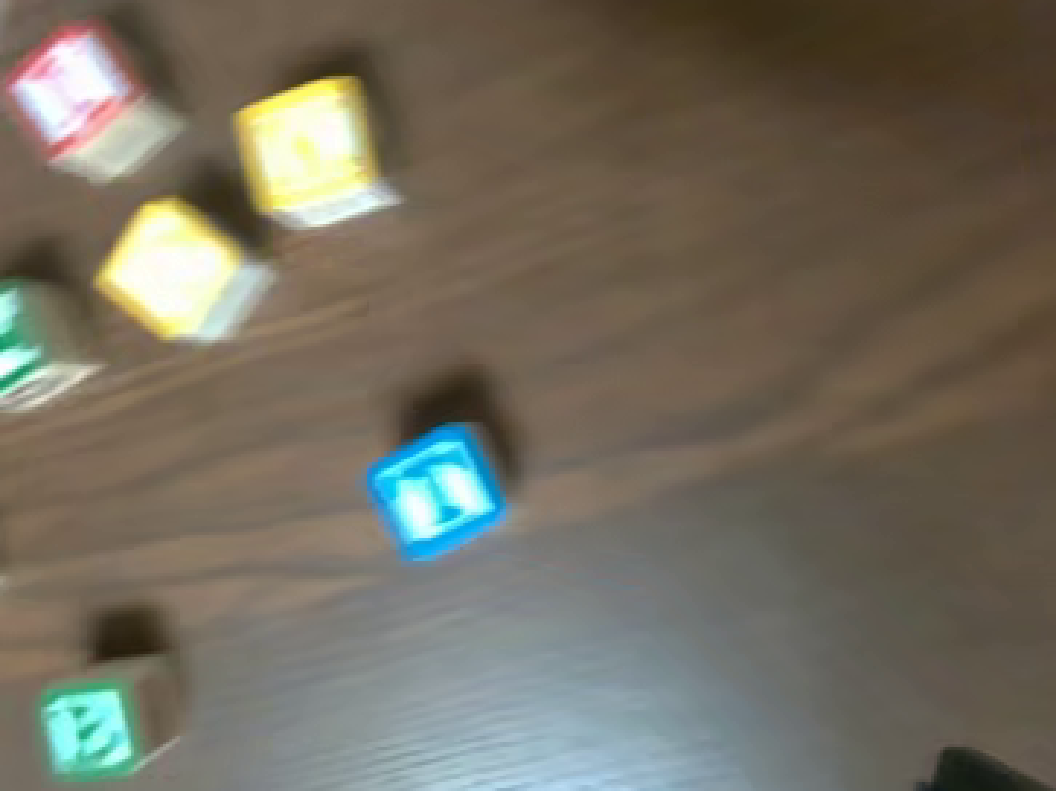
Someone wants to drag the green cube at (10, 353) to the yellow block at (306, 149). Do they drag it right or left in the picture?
right
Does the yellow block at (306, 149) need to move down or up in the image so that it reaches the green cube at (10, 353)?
down
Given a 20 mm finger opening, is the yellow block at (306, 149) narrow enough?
no
